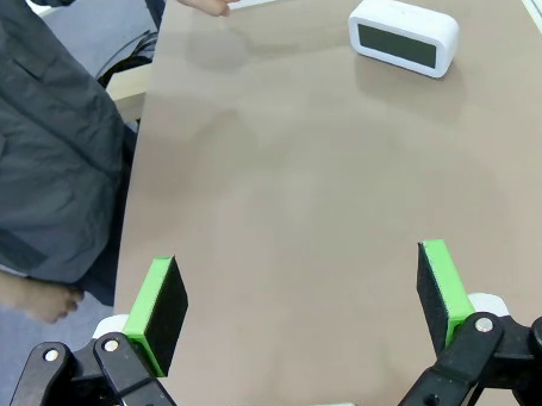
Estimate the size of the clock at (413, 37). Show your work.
Real span ≈ 14.0 cm
Edge pixels: (349, 16), (455, 51)
Span in the image = √((455 - 349)² + (51 - 16)²) = 112 px
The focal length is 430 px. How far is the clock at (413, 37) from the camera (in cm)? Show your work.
Distance from the camera = focal length × real span / span in the image = 430 × 14.0 / 112 = 53.8 cm
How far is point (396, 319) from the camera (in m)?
0.394
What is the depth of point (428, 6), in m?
0.612
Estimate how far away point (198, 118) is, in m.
0.592
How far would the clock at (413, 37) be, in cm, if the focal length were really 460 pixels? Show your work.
Distance from the camera = focal length × real span / span in the image = 460 × 14.0 / 112 = 57.5 cm
